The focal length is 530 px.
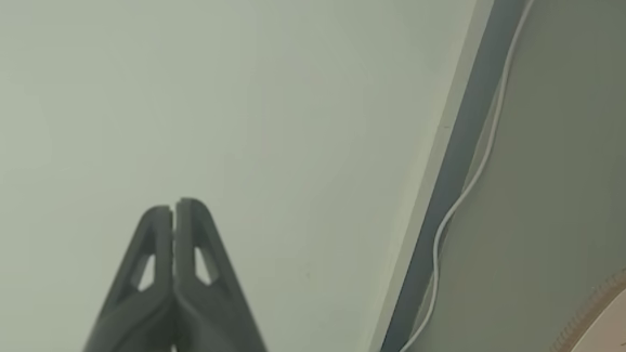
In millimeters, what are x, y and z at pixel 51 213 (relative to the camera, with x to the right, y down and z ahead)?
(-348, 52, 665)

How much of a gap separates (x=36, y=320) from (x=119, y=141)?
0.320 metres

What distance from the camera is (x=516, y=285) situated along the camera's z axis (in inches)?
30.23

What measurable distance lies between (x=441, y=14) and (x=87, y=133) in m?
0.475

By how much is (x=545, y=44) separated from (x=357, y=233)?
34.6 centimetres

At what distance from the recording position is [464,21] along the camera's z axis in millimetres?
753

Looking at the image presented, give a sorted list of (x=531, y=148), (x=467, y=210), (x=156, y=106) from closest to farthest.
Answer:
(x=156, y=106), (x=531, y=148), (x=467, y=210)

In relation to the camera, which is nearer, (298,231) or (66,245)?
(66,245)

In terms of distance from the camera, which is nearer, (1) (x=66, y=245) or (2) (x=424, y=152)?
(1) (x=66, y=245)

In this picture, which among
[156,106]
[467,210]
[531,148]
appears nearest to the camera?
[156,106]

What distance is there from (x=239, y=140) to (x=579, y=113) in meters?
0.385

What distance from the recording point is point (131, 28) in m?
0.598

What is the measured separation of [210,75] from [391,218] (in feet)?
1.204

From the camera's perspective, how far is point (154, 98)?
0.646 meters

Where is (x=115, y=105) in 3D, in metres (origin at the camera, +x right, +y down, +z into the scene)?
(-0.242, -0.089, 0.631)

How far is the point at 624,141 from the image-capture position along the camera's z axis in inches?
24.73

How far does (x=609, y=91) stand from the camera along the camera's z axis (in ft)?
2.114

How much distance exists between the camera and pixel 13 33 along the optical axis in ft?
1.795

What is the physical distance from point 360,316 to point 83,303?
0.454 m

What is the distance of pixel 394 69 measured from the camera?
75.2cm

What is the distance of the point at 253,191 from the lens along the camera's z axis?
29.90 inches

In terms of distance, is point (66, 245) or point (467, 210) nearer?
point (66, 245)

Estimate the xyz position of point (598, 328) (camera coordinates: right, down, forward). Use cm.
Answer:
(20.4, 11.2, 45.6)
